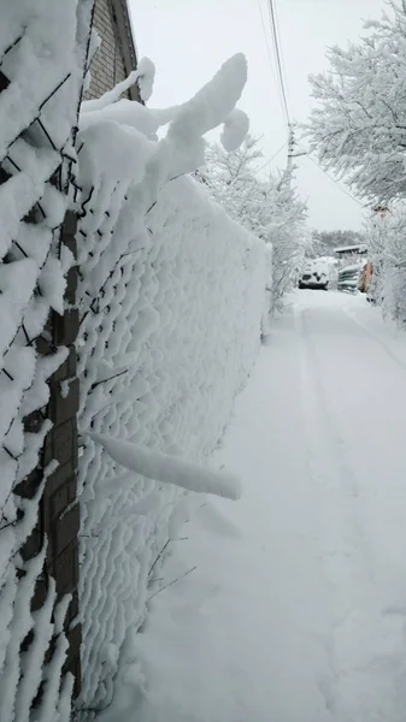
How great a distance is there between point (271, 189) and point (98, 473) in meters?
12.6

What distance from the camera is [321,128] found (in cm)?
994

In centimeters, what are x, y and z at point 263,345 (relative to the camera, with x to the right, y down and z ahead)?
(125, -31, 902)

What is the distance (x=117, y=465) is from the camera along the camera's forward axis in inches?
67.2

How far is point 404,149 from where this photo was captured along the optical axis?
9.28 m

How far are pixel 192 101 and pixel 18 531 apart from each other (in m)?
1.12

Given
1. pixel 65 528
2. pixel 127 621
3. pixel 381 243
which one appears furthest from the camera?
pixel 381 243

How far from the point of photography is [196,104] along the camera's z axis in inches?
44.1

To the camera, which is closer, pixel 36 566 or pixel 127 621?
pixel 36 566

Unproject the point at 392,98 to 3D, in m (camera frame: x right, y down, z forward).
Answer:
(3.71, -5.17, 8.54)

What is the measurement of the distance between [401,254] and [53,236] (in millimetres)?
11873

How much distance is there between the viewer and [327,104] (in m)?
9.69

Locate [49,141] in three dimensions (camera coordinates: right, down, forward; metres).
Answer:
(-0.28, -0.41, 0.81)

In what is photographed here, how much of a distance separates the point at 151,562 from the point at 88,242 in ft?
5.25

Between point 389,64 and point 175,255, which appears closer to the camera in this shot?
point 175,255

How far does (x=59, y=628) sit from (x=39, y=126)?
118cm

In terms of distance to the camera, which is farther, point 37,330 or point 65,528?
point 65,528

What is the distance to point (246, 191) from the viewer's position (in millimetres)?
11570

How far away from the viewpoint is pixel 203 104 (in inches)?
43.9

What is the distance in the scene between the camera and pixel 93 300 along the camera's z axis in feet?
4.55

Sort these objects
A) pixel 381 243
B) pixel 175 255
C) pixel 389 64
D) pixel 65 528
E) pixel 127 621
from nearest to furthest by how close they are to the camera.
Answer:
pixel 65 528
pixel 127 621
pixel 175 255
pixel 389 64
pixel 381 243

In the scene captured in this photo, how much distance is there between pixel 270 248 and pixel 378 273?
6878mm

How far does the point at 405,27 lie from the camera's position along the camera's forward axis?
27.5 feet
